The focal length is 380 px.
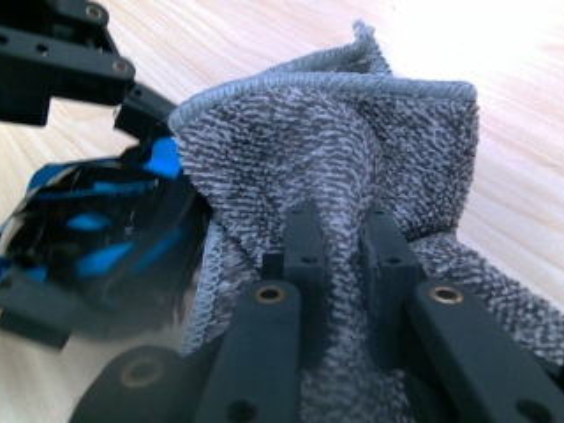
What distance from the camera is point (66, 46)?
4.87 inches

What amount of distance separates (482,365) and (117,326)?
0.10 metres

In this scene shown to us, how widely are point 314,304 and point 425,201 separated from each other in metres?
0.06

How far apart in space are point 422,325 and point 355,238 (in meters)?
0.03

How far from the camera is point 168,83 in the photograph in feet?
0.97

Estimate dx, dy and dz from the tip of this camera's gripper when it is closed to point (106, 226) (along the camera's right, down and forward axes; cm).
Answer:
(-7.2, -0.2, 1.6)

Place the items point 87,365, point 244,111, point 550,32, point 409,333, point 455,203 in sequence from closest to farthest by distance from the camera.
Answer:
point 409,333 → point 244,111 → point 455,203 → point 87,365 → point 550,32

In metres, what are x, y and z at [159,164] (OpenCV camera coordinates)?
(-0.043, -0.016, 0.136)

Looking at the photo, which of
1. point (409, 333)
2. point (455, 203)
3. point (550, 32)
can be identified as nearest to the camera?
point (409, 333)

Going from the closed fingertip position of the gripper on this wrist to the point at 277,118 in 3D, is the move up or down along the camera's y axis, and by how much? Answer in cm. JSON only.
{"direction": "up", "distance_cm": 3.0}

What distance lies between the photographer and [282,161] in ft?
0.33

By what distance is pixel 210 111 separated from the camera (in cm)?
9.8

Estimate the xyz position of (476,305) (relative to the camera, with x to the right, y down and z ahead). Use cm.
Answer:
(3.4, 1.6, 6.4)

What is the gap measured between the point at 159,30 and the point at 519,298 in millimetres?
344

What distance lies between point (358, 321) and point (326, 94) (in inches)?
2.27

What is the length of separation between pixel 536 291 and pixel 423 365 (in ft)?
0.46

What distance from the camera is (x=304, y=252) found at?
0.08 m

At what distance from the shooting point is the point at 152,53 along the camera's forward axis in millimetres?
319

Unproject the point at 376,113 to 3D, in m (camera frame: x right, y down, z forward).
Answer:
(0.026, -0.026, 0.102)

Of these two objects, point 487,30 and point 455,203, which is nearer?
point 455,203

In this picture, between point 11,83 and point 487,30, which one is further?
point 487,30

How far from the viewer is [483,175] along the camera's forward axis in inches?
8.01

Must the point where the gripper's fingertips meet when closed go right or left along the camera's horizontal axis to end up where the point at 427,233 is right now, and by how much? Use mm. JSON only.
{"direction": "right", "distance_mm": 31}

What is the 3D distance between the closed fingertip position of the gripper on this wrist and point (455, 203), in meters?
0.04

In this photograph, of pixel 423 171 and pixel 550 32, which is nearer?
pixel 423 171

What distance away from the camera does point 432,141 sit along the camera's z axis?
0.342 feet

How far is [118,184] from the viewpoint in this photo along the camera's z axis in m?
0.14
